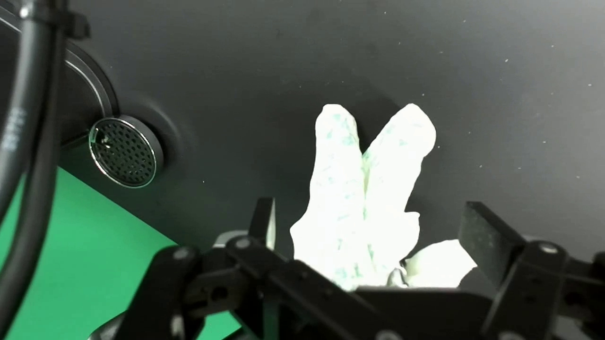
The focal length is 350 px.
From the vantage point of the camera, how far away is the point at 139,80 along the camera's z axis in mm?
404

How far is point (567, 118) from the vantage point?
1.014 feet

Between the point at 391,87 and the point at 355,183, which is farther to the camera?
the point at 391,87

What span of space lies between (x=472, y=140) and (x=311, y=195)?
176mm

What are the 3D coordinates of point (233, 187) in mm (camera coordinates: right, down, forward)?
(-90, 20, 440)

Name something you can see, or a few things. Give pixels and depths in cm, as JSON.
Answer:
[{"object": "cloth", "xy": [350, 203], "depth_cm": 25.0}]

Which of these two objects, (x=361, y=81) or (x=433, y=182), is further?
(x=433, y=182)

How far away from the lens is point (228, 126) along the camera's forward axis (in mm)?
401

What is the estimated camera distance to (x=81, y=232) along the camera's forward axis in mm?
465

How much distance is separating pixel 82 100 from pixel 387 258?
0.393 metres

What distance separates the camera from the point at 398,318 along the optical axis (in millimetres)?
86

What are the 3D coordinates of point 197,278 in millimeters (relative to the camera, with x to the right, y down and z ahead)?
(-32, 32, 105)

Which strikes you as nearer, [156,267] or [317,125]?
[156,267]

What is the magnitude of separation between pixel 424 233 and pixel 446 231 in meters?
0.024

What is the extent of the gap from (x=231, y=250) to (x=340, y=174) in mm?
173

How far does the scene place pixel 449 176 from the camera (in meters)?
0.360

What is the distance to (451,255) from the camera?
9.74 inches

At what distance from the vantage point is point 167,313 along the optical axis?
0.083 metres
